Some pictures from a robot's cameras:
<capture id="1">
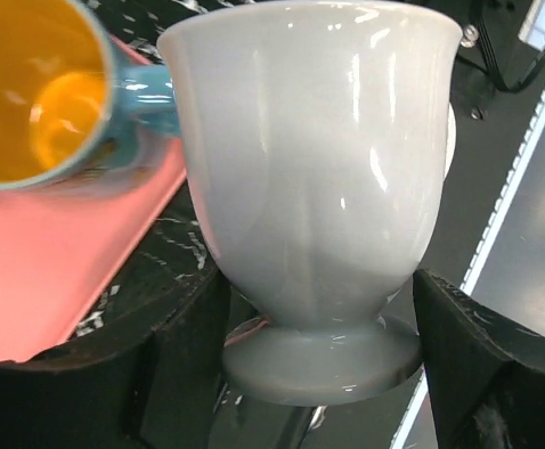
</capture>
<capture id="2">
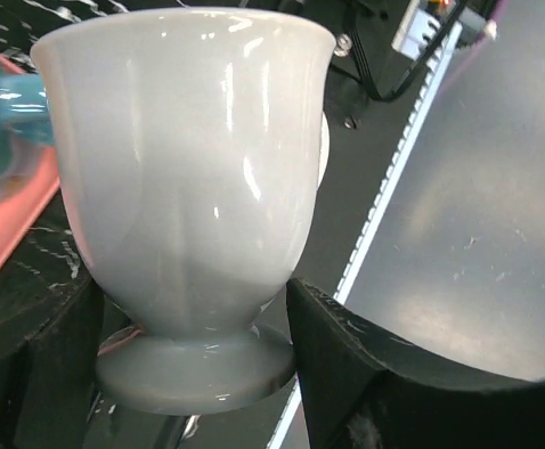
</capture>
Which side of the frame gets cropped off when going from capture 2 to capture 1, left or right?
right
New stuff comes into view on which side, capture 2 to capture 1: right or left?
left
